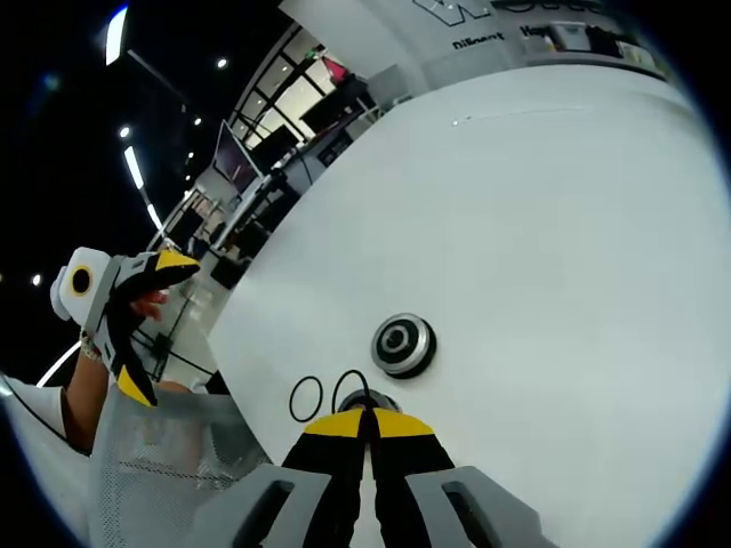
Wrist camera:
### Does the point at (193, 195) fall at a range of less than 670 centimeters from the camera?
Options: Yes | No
Yes

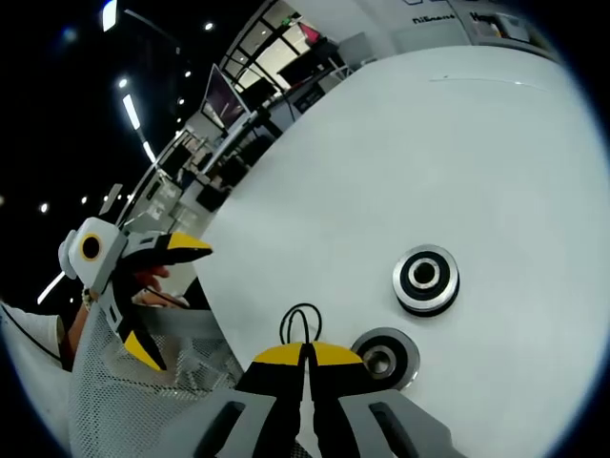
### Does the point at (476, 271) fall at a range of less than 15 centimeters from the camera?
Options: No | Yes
Yes

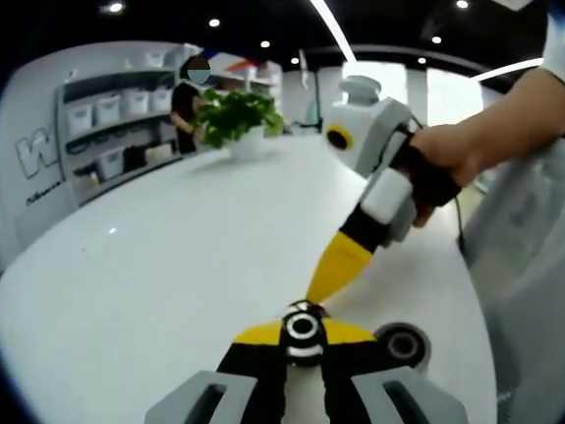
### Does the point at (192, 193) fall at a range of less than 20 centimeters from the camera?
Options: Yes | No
No

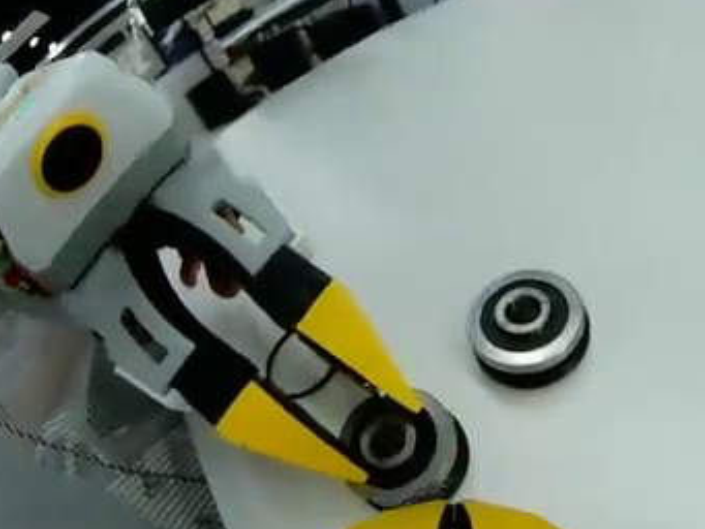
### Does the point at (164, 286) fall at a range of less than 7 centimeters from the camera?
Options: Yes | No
No

